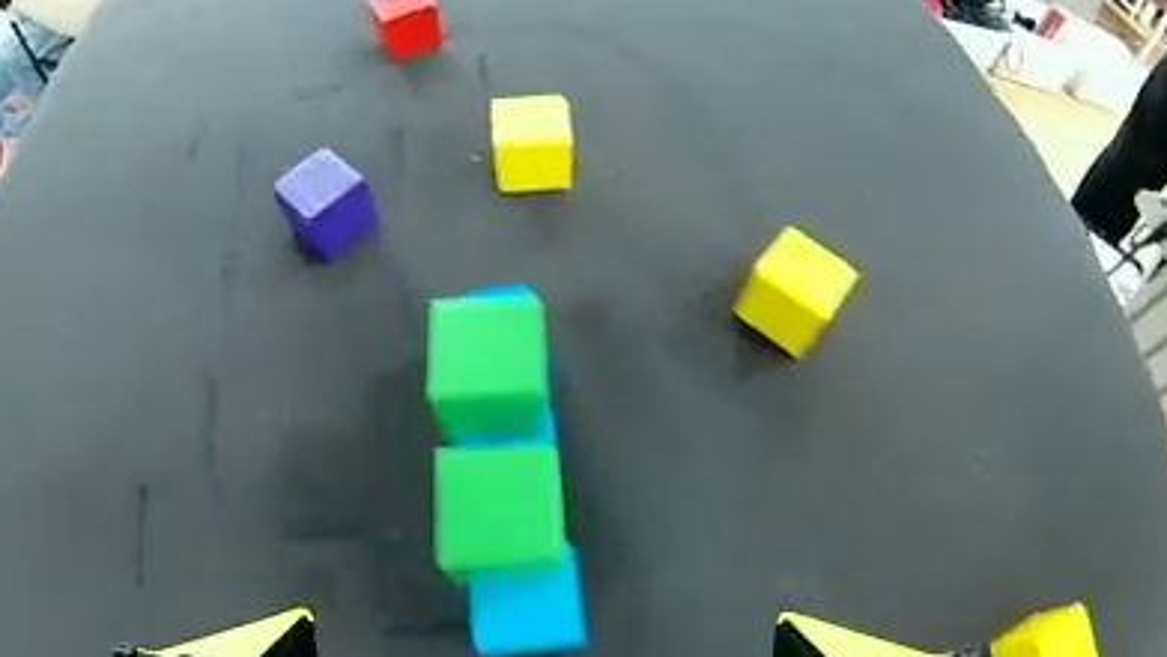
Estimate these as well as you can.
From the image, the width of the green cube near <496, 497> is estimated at 3.0 centimetres.
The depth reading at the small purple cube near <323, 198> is 22.8 centimetres.
